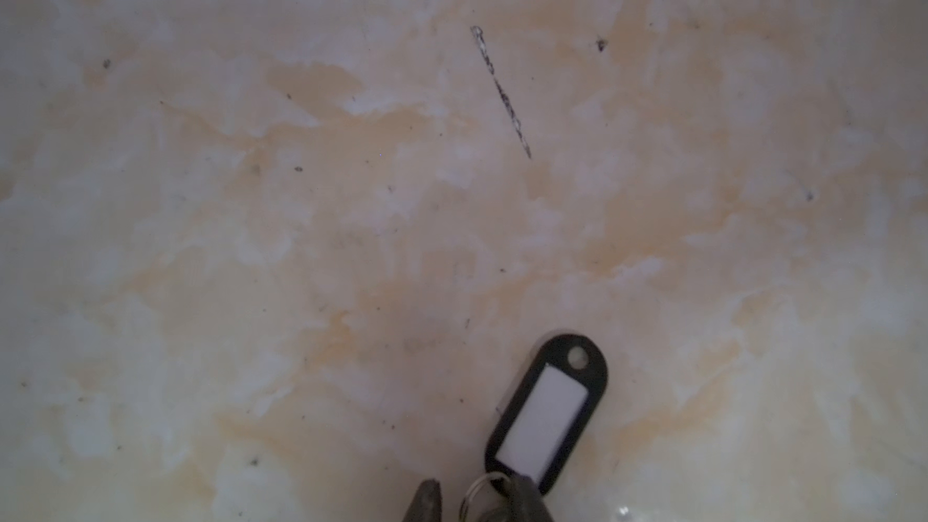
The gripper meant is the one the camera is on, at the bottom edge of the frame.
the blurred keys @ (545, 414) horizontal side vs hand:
right
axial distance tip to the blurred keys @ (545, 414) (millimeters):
18
